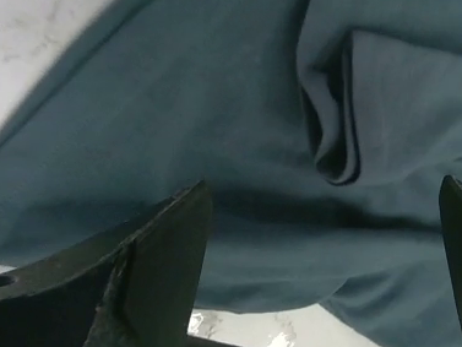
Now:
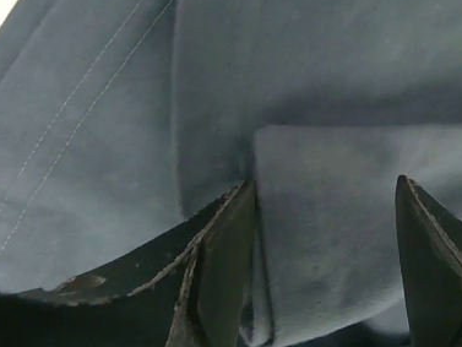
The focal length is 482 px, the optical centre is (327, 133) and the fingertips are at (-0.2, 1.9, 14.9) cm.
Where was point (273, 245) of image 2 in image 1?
[359, 115]
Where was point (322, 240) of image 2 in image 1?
[382, 120]
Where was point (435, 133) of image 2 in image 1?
[450, 59]
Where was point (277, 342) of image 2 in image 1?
[358, 179]
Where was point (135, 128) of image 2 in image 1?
[275, 17]
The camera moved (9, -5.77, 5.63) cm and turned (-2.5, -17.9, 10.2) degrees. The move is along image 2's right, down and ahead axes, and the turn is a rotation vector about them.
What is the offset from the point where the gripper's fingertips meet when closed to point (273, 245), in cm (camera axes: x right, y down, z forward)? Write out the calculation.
Match in image 1: (359, 115)
Lens distortion: small
Corrected for the turn = (359, 115) rotated by (2.5, 17.9, -10.2) degrees = (512, 72)
Parallax in x = 512 - 273 = 239 px
Pixels from centre = 512 - 327 = 185 px
Depth = (focal length × move right - pixels from centre × move ahead) / parallax = (482 × 9 - 185 × 5.63) / 239 = (4338 - 1041.55) / 239 = 3296.45 / 239 = 13.8 cm
Right of the camera = (x - centre x) × depth / focal length = (273 - 327) × 13.8 / 482 = -1.5 cm
Down from the camera = (y - centre y) × depth / focal length = (245 - 133) × 13.8 / 482 = 3.2 cm
Offset = (right, down, depth) - fingertips = (-1.5, 3.2, 13.8) - (-0.2, 1.9, 14.9) = (-1.3, 1.3, -1.1) cm
Between the fingers? yes
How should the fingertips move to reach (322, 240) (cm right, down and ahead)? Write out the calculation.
Match in image 1: (382, 120)
Lens distortion: small
Corrected for the turn = (382, 120) rotated by (2.5, 17.9, -10.2) degrees = (540, 72)
Parallax in x = 540 - 322 = 218 px
Pixels from centre = 540 - 327 = 213 px
Depth = (focal length × move right - pixels from centre × move ahead) / parallax = (482 × 9 - 213 × 5.63) / 218 = (4338 - 1199.19) / 218 = 3138.81 / 218 = 14.4 cm
Right of the camera = (x - centre x) × depth / focal length = (322 - 327) × 14.4 / 482 = -0.1 cm
Down from the camera = (y - centre y) × depth / focal length = (240 - 133) × 14.4 / 482 = 3.2 cm
Offset = (right, down, depth) - fingertips = (-0.1, 3.2, 14.4) - (-0.2, 1.9, 14.9) = (0.1, 1.3, -0.5) cm
Between the fingers? yes
